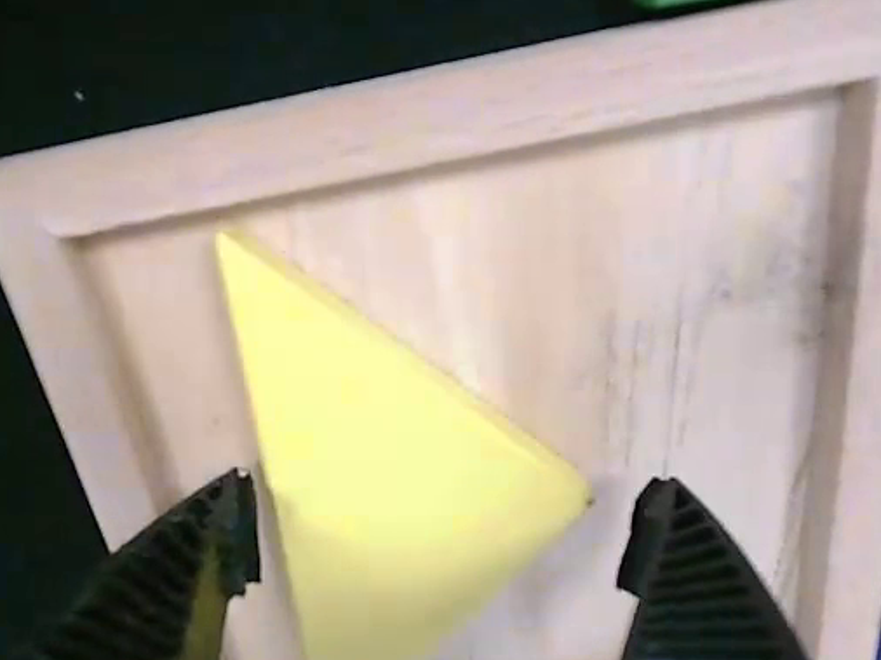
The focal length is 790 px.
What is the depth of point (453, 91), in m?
0.111
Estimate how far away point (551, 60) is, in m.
0.109
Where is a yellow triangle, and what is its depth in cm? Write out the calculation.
Position in the image: (376, 476)
Opposite edges: (267, 491), (528, 433)
Span in pixels = √((528 − 267)² + (491 − 433)²) = 267 px
True span ≈ 4.7 cm
Distance from the camera = focal length × true span ÷ span in pixels = 790 × 4.7 ÷ 267 = 13.9 cm
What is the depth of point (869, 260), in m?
0.121
